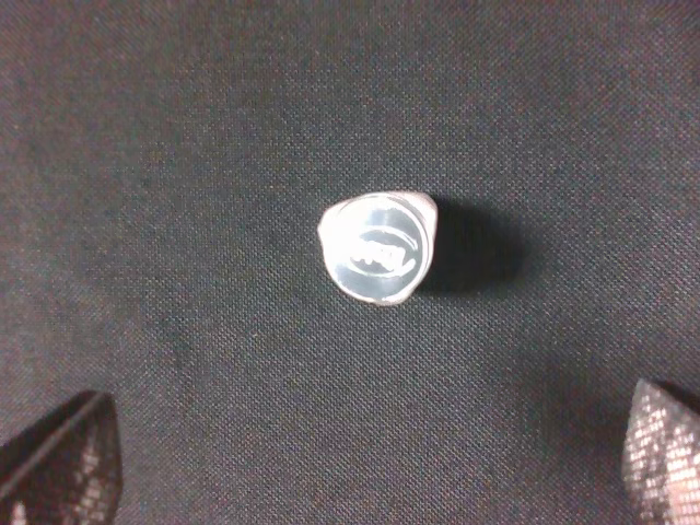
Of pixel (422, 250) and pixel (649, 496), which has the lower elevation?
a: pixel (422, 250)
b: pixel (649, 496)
a
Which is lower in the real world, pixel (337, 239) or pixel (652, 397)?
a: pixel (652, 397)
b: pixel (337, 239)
b
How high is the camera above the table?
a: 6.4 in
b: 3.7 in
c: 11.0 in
c
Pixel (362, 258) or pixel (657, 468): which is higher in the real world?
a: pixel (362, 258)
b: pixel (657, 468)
b
